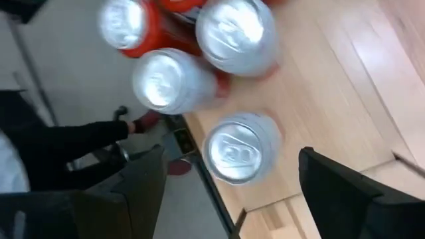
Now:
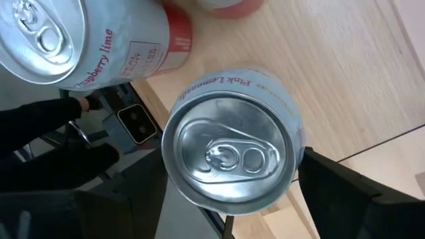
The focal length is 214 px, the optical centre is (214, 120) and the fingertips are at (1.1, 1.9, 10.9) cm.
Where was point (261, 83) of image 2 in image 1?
[257, 121]
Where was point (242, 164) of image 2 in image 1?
[240, 157]
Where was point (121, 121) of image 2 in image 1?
[175, 138]
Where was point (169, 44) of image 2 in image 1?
[215, 94]
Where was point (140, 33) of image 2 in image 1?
[202, 89]
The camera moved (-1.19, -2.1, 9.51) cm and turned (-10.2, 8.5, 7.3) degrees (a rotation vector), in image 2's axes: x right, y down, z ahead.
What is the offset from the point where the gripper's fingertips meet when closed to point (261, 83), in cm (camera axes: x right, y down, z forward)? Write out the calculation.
Same point in image 1: (257, 121)
Lens distortion: small
Corrected for the turn = (257, 121) rotated by (10.2, -8.5, -7.3) degrees = (222, 79)
Disparity in x = 222 - 261 = -39 px
Pixels from centre = 222 - 214 = 8 px
Depth = (focal length * move right - pixels from centre * move ahead) / disparity = (214 * (-1.19) - 8 * 9.51) / (-39) = (-254.66 - 76.08) / (-39) = -330.74 / (-39) = 8.5 cm
Right of the camera = (x - centre x) * depth / focal length = (261 - 214) * 8.5 / 214 = 1.9 cm
Down from the camera = (y - centre y) * depth / focal length = (83 - 120) * 8.5 / 214 = -1.5 cm
From the fingertips = (right, down, depth) - fingertips = (1.9, -1.5, 8.5) - (1.1, 1.9, 10.9) = (0.8, -3.4, -2.4) cm
Between the fingers? no
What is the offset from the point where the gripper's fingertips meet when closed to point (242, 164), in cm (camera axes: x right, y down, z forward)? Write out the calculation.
Same point in image 1: (240, 157)
Lens distortion: small
Corrected for the turn = (240, 157) rotated by (10.2, -8.5, -7.3) degrees = (210, 117)
Disparity in y = 117 - 164 = -47 px
Pixels from centre = 117 - 120 = -3 px
Depth = (focal length * move down - pixels from centre * move ahead) / disparity = (214 * (-2.1) - (-3) * 9.51) / (-47) = (-449.4 - (-28.53)) / (-47) = -420.87 / (-47) = 9.0 cm
Right of the camera = (x - centre x) * depth / focal length = (242 - 214) * 9.0 / 214 = 1.2 cm
Down from the camera = (y - centre y) * depth / focal length = (164 - 120) * 9.0 / 214 = 1.9 cm
From the fingertips = (right, down, depth) - fingertips = (1.2, 1.9, 9.0) - (1.1, 1.9, 10.9) = (0.1, 0.0, -1.9) cm
Between the fingers? yes
